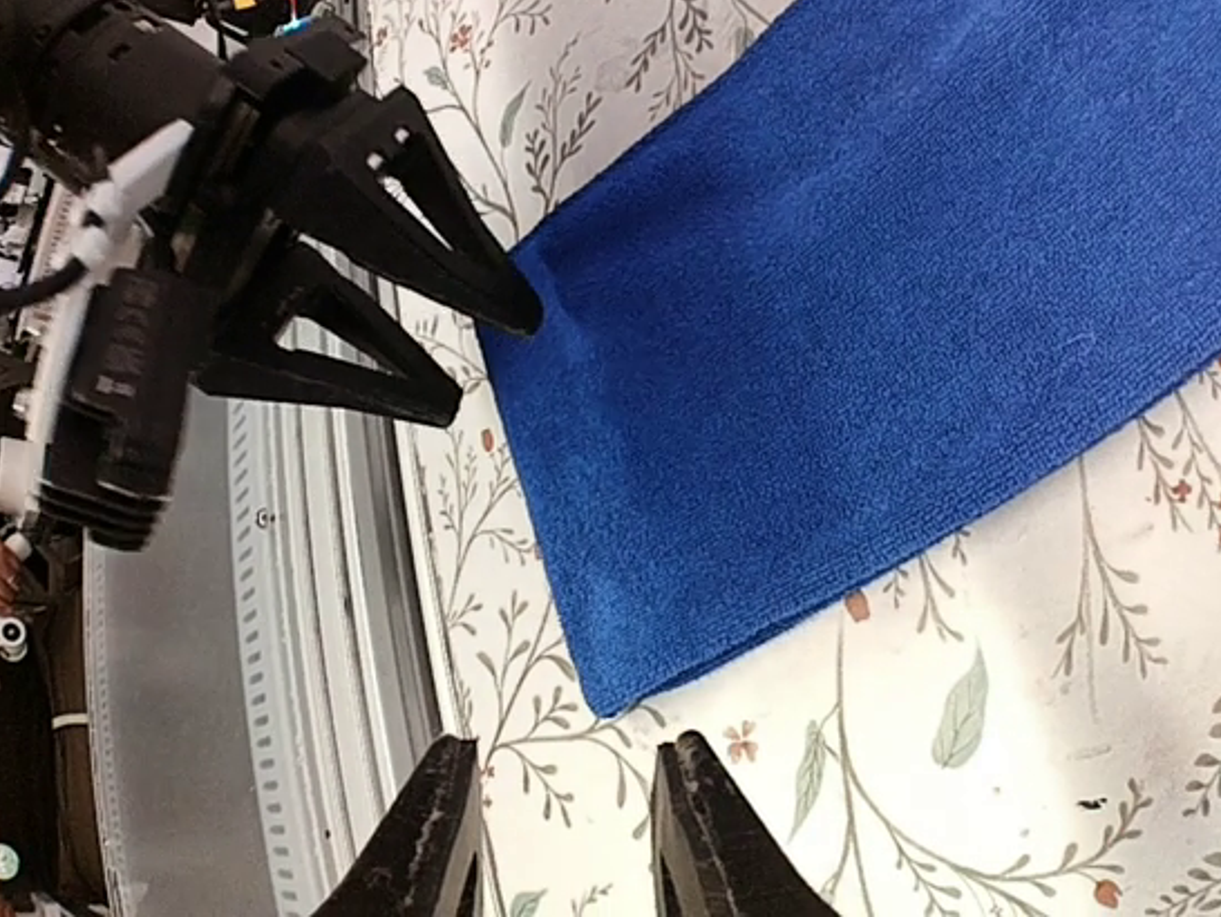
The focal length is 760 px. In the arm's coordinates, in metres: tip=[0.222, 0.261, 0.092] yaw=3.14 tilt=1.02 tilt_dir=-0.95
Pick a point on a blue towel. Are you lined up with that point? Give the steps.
Blue towel: pixel (958, 222)
Spot straight below the gripper: (833, 693)
Error right in the picture ≈ 0.047 m
Error up in the picture ≈ 0.097 m
Picture right, in the arm's axes = (cos(yaw), sin(yaw)) = (cos(3.14), sin(3.14)) = (-1.000, 0.002)
Picture up, in the arm's axes = (-sin(yaw), cos(yaw)) = (-0.002, -1.000)
Move = error right · picture right + error up · picture up = 0.047 · (-1.000, 0.002) + 0.097 · (-0.002, -1.000) = (-0.047, -0.097) m
Goal = tip + move = (0.222, 0.261) + (-0.047, -0.097) = (0.175, 0.164) m
Distance to move = √((-0.047)² + (-0.097)²) = 0.108 m
Lined up (within 0.02 m)? 0.108 ≥ 0.02, so no
